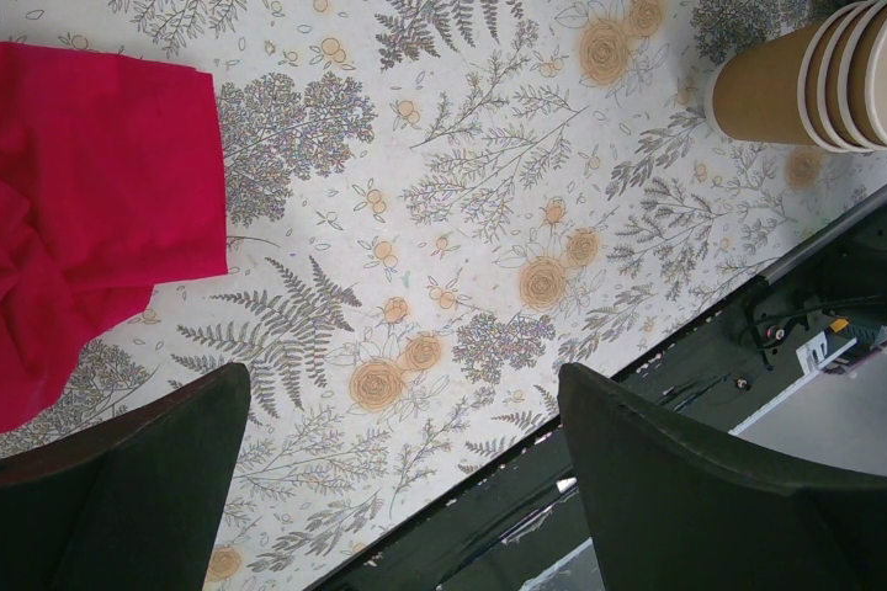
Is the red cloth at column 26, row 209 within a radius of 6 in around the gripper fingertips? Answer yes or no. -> no
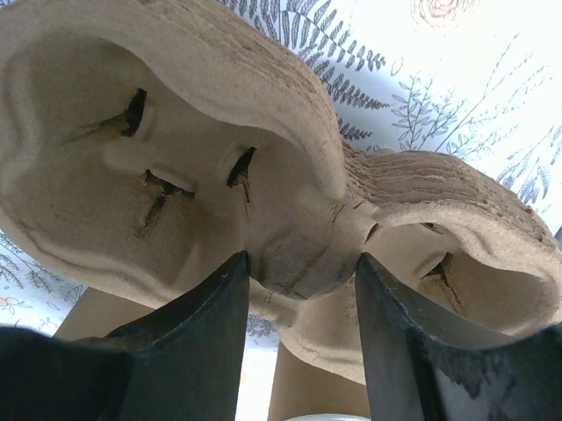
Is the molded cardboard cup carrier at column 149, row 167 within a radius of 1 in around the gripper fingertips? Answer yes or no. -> no
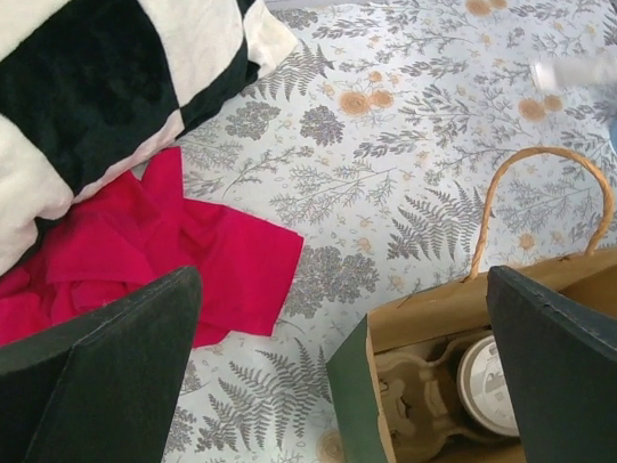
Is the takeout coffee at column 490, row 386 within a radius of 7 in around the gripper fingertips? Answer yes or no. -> no
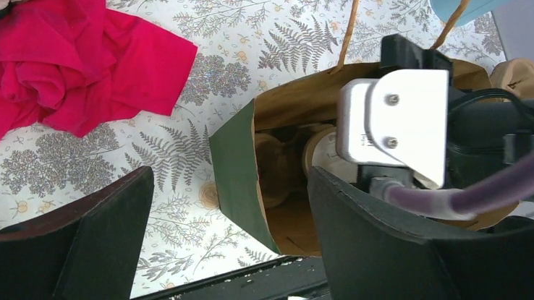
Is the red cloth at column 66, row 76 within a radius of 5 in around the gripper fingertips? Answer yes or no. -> no
